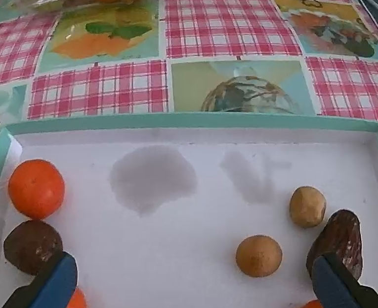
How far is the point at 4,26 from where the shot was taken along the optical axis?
30.0 cm

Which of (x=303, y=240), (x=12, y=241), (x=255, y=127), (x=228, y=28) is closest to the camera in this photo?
(x=12, y=241)

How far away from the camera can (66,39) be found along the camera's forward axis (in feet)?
0.886

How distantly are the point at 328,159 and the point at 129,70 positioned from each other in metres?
0.174

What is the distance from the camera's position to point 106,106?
23.4 cm

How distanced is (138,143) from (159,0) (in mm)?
185

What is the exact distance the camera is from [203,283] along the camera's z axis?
0.563 feet

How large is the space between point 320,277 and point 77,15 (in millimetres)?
329

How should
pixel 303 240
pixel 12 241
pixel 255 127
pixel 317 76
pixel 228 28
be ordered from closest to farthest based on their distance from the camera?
pixel 12 241, pixel 303 240, pixel 255 127, pixel 317 76, pixel 228 28

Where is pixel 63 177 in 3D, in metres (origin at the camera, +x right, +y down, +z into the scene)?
(-0.090, 0.016, 0.203)

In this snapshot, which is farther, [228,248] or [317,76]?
[317,76]

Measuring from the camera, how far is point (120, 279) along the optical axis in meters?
0.172

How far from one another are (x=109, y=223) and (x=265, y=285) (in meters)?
0.108

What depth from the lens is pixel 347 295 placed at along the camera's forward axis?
2.96 inches

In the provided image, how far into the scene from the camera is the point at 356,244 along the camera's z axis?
0.155m

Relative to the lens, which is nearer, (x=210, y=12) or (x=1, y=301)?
(x=1, y=301)

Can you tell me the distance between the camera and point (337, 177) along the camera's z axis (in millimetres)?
204

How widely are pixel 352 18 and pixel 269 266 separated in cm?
31.0

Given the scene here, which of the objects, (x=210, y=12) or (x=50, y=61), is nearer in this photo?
(x=50, y=61)

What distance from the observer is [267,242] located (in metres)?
0.165

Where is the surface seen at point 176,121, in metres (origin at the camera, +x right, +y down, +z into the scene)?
(-0.008, -0.022, 0.202)

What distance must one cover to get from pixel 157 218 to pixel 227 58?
0.147m

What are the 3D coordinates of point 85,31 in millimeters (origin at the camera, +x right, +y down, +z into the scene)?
(-104, -125, 277)
